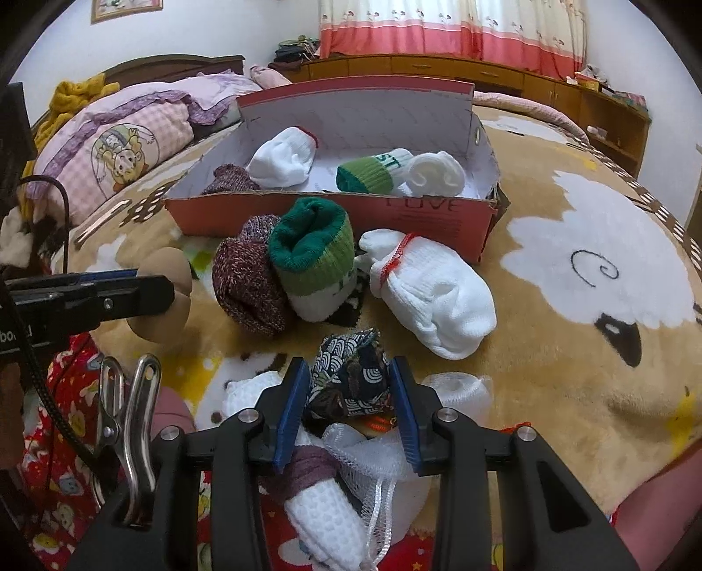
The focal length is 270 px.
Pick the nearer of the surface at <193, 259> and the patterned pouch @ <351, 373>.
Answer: patterned pouch @ <351, 373>
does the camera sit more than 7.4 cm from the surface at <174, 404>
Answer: yes
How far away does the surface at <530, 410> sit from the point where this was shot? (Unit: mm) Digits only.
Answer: 104
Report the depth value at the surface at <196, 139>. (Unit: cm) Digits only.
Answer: 82.2
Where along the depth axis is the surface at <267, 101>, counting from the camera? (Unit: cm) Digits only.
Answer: 24.8
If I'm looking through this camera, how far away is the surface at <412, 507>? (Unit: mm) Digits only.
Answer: 81
